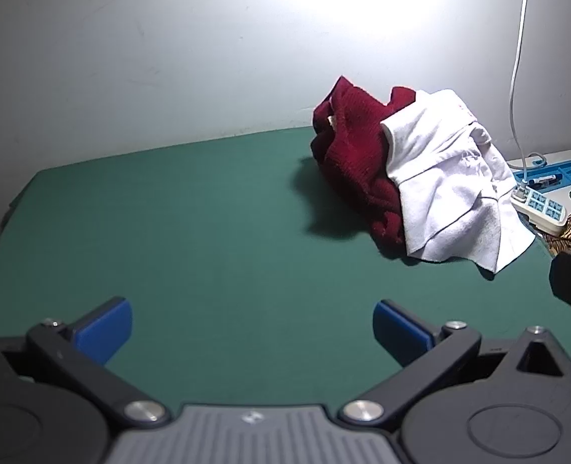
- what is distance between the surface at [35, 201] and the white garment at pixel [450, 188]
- Going straight from the surface at [35, 201] to the white garment at pixel [450, 188] covers 606 mm.
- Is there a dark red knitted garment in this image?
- yes
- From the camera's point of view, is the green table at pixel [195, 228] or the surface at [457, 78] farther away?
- Out of the surface at [457, 78] and the green table at pixel [195, 228], the one further from the camera is the surface at [457, 78].
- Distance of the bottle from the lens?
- I don't see any bottle in this image.
